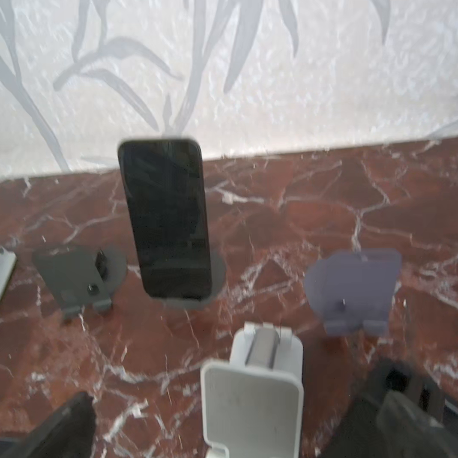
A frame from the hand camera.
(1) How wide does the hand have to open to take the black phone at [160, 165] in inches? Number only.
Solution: 2.8
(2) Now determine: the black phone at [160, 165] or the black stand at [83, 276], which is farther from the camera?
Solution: black stand
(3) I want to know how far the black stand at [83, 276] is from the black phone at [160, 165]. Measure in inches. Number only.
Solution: 6.3
